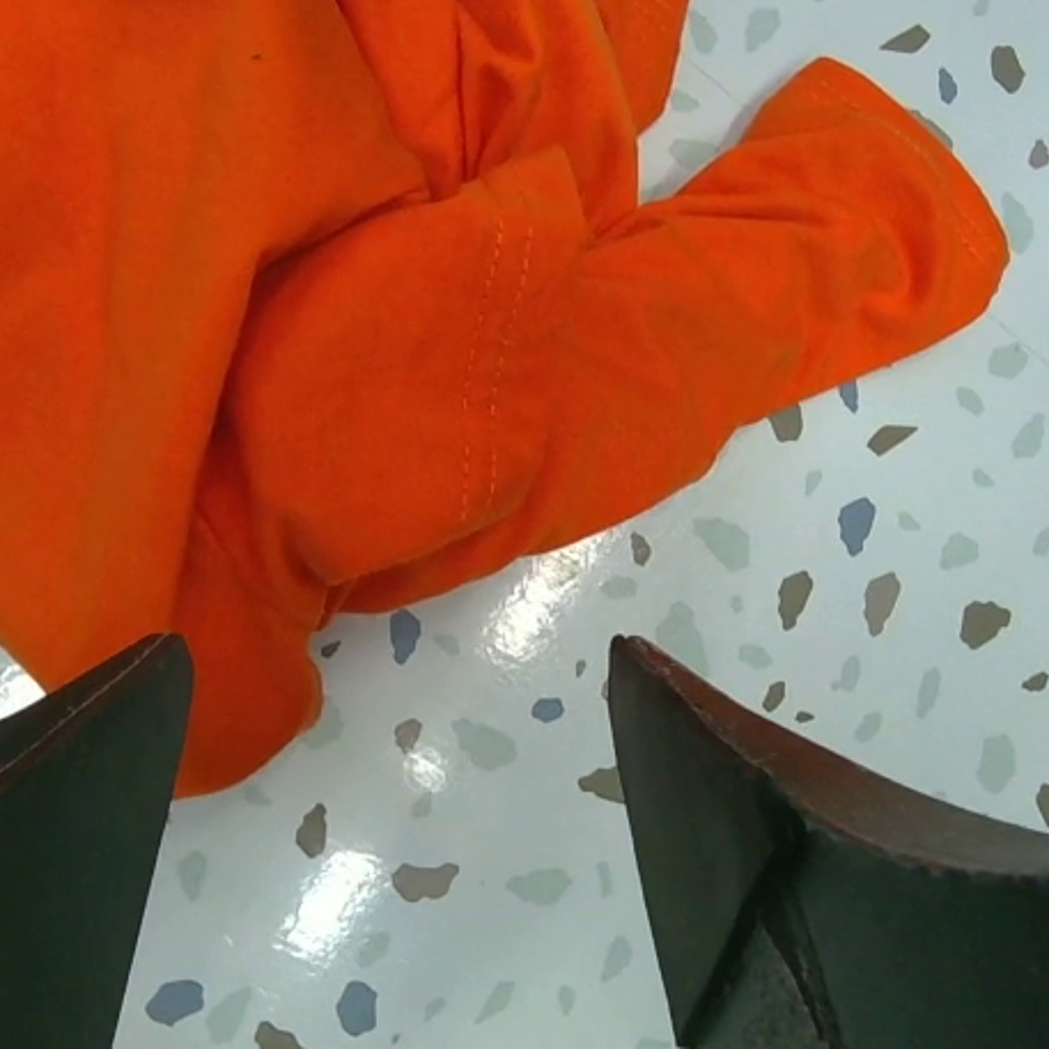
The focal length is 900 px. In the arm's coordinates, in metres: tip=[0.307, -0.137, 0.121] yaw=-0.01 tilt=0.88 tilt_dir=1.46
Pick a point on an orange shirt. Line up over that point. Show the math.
Orange shirt: at (272, 292)
Spot straight below the gripper: (374, 616)
Error right in the image ≈ -0.023 m
Error up in the image ≈ 0.067 m
Image right, in the arm's axes = (cos(yaw), sin(yaw)) = (cos(-0.01), sin(-0.01)) = (1.000, -0.010)
Image up, in the arm's axes = (-sin(yaw), cos(yaw)) = (0.010, 1.000)
Move = error right * image right + error up * image up = -0.023 * (1.000, -0.010) + 0.067 * (0.010, 1.000) = (-0.022, 0.067) m
Goal = tip + move = (0.307, -0.137) + (-0.022, 0.067) = (0.285, -0.070) m
Length of the move = sqrt((-0.022)^2 + 0.067^2) = 0.071 m
Lined up to begin with (within 0.02 m)? 0.071 >= 0.02, so no
